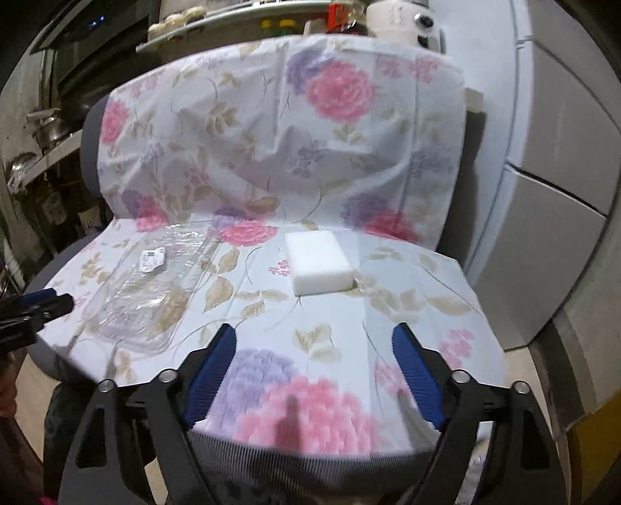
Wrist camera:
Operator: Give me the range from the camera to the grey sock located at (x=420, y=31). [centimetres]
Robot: can't see any grey sock
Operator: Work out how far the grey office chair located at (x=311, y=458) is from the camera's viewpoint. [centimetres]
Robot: 13.3
